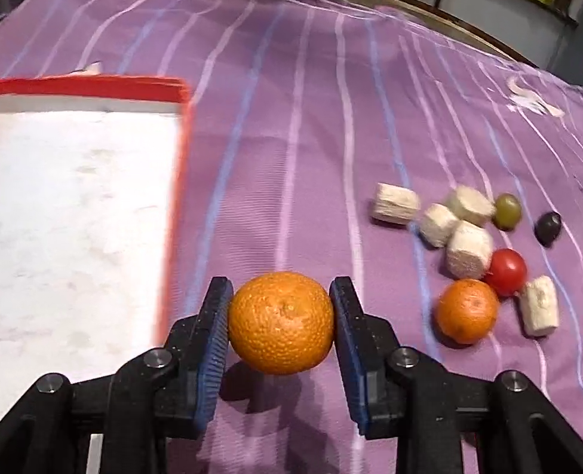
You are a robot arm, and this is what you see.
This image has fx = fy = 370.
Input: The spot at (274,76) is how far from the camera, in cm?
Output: roughly 31.5 cm
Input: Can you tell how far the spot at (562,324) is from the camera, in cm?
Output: roughly 20.5 cm
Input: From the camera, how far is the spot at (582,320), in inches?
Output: roughly 8.3 in
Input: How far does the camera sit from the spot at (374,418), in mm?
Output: roughly 66 mm
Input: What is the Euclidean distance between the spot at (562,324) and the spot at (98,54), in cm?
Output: roughly 45.2 cm
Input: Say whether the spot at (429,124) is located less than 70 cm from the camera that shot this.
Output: yes
